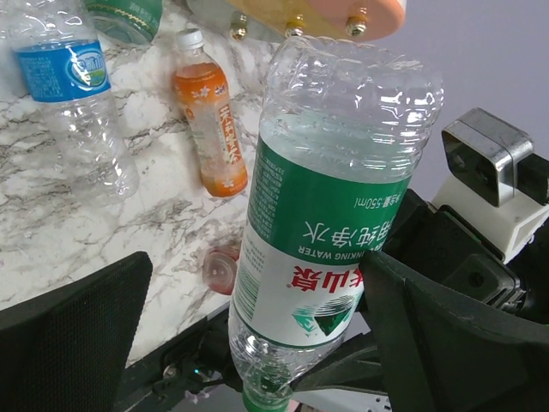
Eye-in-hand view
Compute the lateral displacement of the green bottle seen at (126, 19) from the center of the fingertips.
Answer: Approximately 12.1 centimetres to the left.
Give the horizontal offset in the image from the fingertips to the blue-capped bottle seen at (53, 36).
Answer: About 16.9 centimetres to the left.
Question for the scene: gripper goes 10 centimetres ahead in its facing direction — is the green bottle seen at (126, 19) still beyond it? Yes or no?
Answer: yes
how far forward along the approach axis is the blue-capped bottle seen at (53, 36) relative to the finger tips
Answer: About 22.0 centimetres along the axis.
